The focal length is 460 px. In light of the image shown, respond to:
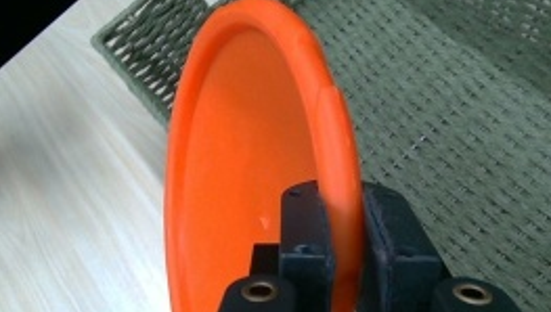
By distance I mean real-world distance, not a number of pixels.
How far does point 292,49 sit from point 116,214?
36.0 cm

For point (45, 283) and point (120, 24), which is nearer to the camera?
point (120, 24)

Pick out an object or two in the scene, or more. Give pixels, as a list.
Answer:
- plate (241,174)

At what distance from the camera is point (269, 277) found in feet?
0.234

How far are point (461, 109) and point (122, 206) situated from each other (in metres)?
0.308

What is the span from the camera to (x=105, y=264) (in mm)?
405

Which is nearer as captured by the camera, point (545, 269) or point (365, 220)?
point (365, 220)

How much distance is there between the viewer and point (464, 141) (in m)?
0.345

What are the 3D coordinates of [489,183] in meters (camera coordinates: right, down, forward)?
(0.156, 0.020, 0.326)

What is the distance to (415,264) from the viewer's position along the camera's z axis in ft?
0.232

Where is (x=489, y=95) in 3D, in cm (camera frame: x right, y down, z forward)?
(16.8, -4.7, 35.3)

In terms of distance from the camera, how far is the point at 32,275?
42.6 cm

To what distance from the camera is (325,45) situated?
422 millimetres

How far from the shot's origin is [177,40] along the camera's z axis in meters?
0.385

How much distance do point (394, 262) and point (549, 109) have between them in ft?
1.071

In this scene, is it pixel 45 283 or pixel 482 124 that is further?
pixel 45 283

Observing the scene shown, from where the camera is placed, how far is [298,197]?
0.304 feet

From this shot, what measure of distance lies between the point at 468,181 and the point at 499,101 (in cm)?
7.0
